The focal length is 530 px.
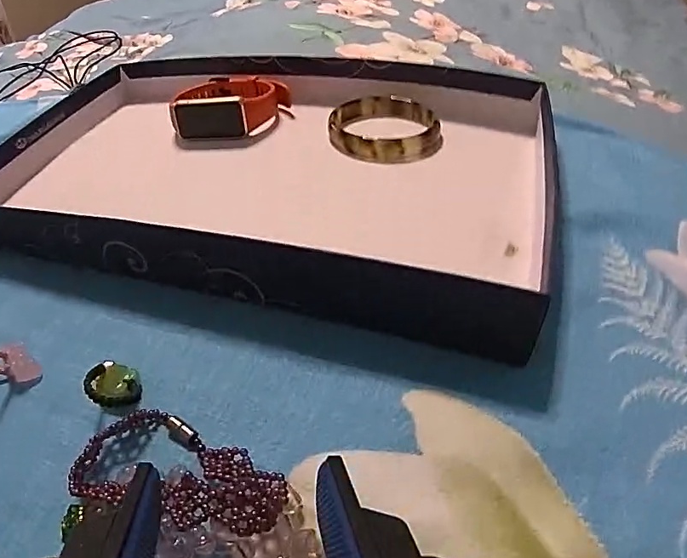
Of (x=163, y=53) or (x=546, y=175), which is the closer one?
(x=546, y=175)

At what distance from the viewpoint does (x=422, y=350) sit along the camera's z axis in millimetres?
171

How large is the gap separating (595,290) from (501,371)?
6.3 cm

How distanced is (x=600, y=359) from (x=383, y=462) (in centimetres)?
8.7

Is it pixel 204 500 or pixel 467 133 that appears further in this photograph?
pixel 467 133

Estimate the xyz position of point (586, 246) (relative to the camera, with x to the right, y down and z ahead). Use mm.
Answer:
(107, -17, 211)

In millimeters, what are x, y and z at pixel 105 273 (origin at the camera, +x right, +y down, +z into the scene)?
(-102, -4, 209)

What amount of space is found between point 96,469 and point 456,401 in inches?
4.46

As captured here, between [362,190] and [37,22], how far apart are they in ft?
8.63

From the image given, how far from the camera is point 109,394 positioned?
15.5 centimetres

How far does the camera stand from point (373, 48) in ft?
1.81

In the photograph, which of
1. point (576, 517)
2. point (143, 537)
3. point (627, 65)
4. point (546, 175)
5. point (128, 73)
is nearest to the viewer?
point (143, 537)

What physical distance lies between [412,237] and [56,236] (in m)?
0.15

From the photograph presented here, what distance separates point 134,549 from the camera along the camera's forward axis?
80 millimetres

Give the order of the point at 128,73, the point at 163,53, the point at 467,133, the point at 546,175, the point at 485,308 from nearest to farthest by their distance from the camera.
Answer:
the point at 485,308 < the point at 546,175 < the point at 467,133 < the point at 128,73 < the point at 163,53

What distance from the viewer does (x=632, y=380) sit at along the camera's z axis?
159mm

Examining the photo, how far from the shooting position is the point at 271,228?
0.22 meters

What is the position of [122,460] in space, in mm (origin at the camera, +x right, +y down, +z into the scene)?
(-66, 55, 142)

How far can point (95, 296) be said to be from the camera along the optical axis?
199 mm

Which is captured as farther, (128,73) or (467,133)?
(128,73)

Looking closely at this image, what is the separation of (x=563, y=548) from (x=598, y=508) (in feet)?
0.06

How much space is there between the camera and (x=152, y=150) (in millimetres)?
291

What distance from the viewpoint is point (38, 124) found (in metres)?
0.29
